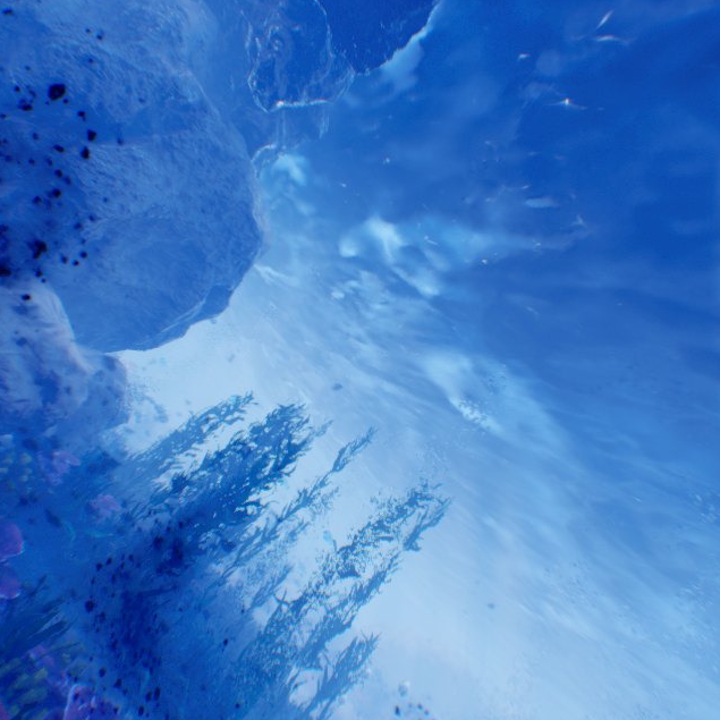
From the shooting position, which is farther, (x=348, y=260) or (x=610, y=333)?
(x=348, y=260)

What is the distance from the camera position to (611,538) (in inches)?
547

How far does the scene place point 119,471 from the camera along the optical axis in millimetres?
12945

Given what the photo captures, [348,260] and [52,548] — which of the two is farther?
[348,260]

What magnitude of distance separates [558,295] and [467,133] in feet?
15.7

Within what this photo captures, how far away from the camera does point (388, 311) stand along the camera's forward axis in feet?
52.1

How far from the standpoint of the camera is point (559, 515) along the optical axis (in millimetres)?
15458

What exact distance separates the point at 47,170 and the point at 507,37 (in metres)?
10.3

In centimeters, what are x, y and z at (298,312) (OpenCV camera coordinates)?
(-386, -302, 2294)

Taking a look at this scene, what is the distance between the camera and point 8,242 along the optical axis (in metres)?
8.17

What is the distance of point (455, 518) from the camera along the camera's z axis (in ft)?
78.6

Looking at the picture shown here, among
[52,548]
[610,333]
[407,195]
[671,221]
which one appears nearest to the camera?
[671,221]

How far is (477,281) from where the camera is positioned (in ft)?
37.6

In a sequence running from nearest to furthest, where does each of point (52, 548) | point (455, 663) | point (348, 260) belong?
1. point (52, 548)
2. point (348, 260)
3. point (455, 663)

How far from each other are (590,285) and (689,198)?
255cm

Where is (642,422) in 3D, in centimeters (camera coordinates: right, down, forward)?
(791, 174, 1015)

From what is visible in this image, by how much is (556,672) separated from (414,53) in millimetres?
38199

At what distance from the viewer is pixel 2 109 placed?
823 cm

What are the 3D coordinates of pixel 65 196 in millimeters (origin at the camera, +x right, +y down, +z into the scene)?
(-6771, -3754, 8341)

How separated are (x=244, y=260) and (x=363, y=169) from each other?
509 cm

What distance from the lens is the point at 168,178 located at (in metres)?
9.70

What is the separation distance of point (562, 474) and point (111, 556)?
14692 millimetres
